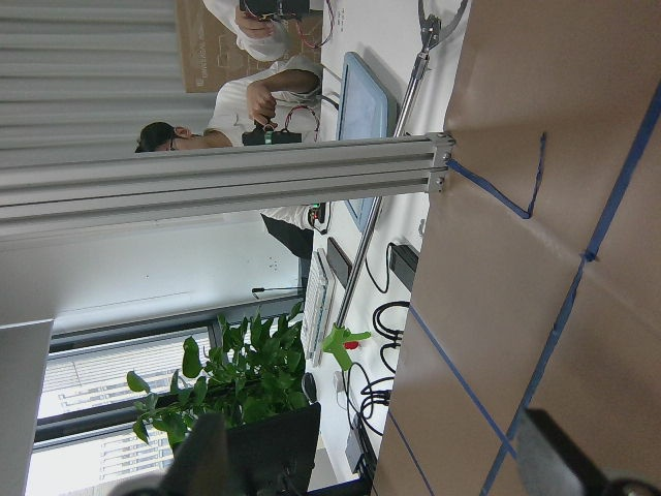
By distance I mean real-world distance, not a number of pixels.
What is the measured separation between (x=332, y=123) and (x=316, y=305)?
1.699 ft

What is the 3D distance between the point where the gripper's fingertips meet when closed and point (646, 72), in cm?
31.7

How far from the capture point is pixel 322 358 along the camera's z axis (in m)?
1.517

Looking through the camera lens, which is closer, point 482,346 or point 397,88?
point 482,346

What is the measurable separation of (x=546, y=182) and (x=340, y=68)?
0.732 meters

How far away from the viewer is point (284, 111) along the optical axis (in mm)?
1355

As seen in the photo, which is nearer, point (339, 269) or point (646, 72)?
point (646, 72)

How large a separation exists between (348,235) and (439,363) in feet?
1.752

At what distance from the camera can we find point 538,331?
462mm

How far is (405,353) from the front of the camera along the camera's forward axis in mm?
750

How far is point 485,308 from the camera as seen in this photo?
1.758 ft

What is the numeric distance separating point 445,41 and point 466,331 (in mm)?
398

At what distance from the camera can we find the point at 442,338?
63.5cm

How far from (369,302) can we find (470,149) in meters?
0.595

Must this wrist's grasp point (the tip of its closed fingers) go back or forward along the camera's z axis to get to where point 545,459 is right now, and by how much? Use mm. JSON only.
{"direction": "back", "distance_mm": 36}

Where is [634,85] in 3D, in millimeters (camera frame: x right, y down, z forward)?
(212, -115, 336)

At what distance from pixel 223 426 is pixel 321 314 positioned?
1.255 metres

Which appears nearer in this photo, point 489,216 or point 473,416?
point 489,216

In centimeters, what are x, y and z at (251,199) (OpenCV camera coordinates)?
(-8.4, -5.0, 49.6)

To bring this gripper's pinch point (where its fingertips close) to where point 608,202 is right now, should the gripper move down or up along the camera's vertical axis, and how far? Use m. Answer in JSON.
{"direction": "up", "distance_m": 0.093}

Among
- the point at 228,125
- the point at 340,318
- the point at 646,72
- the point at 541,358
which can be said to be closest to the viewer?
the point at 646,72

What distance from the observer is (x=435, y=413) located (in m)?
0.683

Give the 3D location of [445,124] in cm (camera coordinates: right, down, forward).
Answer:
(13.0, -14.2, 55.4)

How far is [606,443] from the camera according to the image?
401mm

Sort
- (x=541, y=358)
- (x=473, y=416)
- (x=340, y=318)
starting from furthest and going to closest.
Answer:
(x=340, y=318) > (x=473, y=416) > (x=541, y=358)

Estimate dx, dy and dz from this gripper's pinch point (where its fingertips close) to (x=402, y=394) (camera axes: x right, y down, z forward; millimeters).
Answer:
(102, 181, 624)

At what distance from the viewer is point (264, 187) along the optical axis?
491 millimetres
